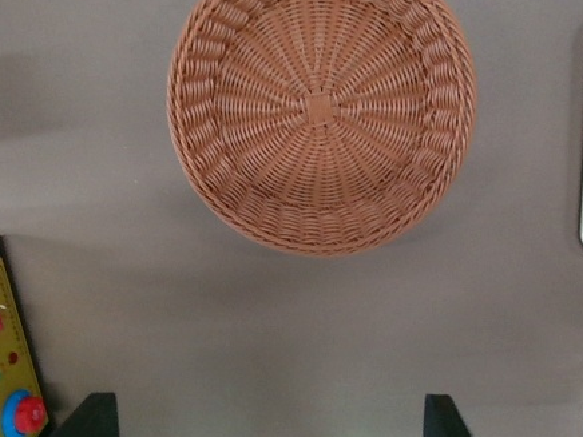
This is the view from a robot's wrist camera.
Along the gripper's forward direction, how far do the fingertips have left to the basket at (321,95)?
Approx. 38.9 centimeters
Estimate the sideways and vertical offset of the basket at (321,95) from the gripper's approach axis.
2.2 centimeters right / 13.2 centimeters up
